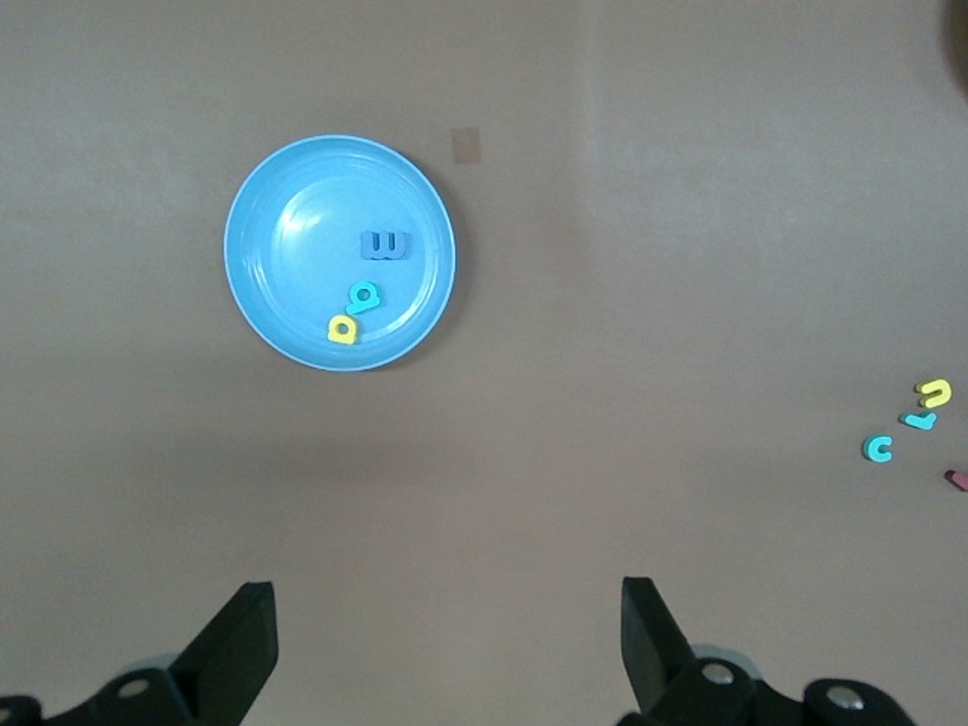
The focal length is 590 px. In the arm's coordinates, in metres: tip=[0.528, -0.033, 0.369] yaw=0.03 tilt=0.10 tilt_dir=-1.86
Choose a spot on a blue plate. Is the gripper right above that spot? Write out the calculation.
Blue plate: pixel (295, 288)
Spot straight below the gripper: (490, 361)
Offset right in the image ≈ -0.173 m
Offset up in the image ≈ 0.070 m
Image right, in the arm's axes = (cos(yaw), sin(yaw)) = (cos(0.03), sin(0.03)) = (1.000, 0.030)
Image up, in the arm's axes = (-sin(yaw), cos(yaw)) = (-0.030, 1.000)
Move = offset right × image right + offset up × image up = -0.173 × (1.000, 0.030) + 0.070 × (-0.030, 1.000) = (-0.175, 0.065) m
Goal = tip + move = (0.528, -0.033) + (-0.175, 0.065) = (0.353, 0.032) m
Length of the move = √((-0.175)² + 0.065²) = 0.187 m
Lined up (within 0.02 m)? 0.187 ≥ 0.02, so no
